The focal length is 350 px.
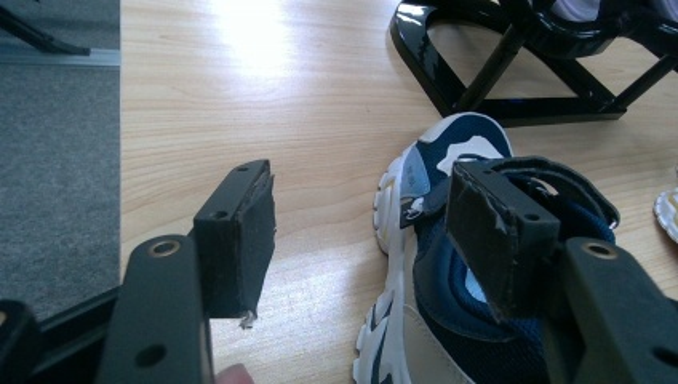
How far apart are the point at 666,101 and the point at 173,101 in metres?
0.635

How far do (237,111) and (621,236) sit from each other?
0.328 m

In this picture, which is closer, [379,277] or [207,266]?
[207,266]

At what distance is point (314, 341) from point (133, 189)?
0.132 metres

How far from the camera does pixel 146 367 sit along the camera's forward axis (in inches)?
1.88

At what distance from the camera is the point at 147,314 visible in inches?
2.19

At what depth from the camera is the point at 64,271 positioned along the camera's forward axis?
2.471ft

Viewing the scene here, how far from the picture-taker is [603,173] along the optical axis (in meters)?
0.337

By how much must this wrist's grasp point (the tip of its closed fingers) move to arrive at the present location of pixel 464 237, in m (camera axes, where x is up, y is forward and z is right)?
(-0.017, -0.011, 0.030)

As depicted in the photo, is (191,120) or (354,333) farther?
(191,120)

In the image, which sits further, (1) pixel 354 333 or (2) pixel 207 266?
(1) pixel 354 333

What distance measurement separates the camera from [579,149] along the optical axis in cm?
35.1

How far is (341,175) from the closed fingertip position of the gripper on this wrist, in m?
0.136

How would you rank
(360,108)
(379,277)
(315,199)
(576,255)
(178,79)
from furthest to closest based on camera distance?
(360,108)
(178,79)
(315,199)
(379,277)
(576,255)

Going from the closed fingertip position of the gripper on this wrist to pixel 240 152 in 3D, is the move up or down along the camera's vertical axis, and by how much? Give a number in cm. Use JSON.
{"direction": "up", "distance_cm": 2.2}

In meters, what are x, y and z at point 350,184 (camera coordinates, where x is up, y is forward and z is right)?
(0.005, 0.241, 0.008)

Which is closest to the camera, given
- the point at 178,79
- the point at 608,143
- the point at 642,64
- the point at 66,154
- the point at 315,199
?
the point at 315,199

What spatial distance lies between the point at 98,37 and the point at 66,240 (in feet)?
2.502

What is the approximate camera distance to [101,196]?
2.843ft

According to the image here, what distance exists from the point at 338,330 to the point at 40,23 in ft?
4.911

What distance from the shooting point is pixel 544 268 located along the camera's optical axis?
0.243 ft

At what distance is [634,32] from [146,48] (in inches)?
15.85

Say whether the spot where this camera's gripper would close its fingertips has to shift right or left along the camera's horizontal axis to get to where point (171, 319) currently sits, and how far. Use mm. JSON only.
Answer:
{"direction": "left", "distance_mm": 31}

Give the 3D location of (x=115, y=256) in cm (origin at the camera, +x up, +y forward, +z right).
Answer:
(-14.9, 79.6, -51.5)

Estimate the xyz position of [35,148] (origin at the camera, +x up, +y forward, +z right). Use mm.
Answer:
(115, 892, -785)

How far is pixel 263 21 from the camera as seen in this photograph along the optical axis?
328 mm

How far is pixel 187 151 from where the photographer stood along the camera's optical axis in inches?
8.68
